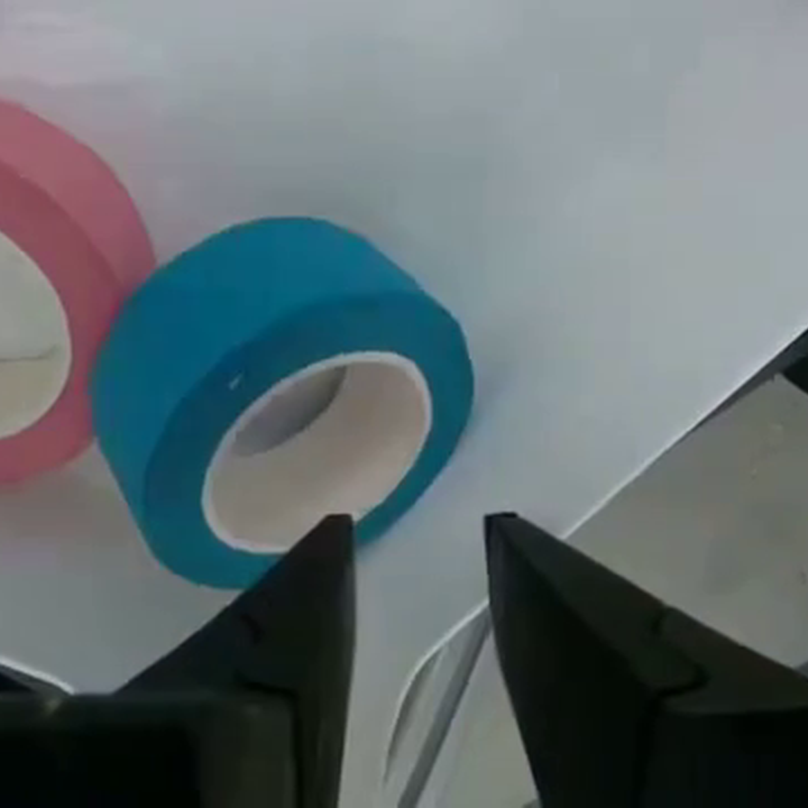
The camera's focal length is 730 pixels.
Query: To tow the blue tape roll at column 281, row 304 toward the nearer side edge of the picture, do you pull it left?
Result: yes
Query: Which side of centre would the blue tape roll at column 281, row 304 appear on in a copy of this photo wrongly mirrored left-to-right once, left or right?
Result: right
